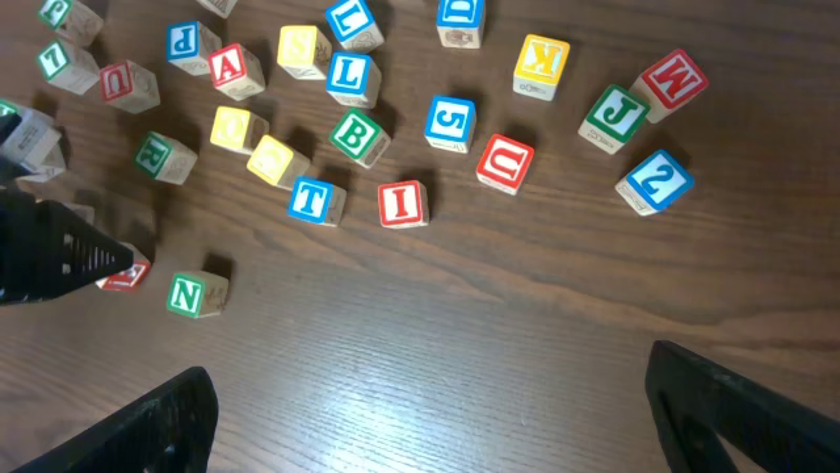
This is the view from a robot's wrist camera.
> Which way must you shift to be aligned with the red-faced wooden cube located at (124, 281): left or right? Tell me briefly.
left
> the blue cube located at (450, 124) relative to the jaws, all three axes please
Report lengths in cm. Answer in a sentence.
2.3 centimetres to the right, 1.8 centimetres up and 22.6 centimetres forward to get there.
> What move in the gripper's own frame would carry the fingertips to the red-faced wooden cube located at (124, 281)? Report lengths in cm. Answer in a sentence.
Using the gripper's own axes, the move from the fingertips to the red-faced wooden cube located at (124, 281) is 24.9 centimetres to the left, 11.4 centimetres down and 23.5 centimetres forward.
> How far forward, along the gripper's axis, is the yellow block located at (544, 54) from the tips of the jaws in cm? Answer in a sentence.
I'd say 23.6 centimetres.
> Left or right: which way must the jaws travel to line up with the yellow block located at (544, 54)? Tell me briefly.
Right!
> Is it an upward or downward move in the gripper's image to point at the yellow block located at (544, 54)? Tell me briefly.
Up, in the image.
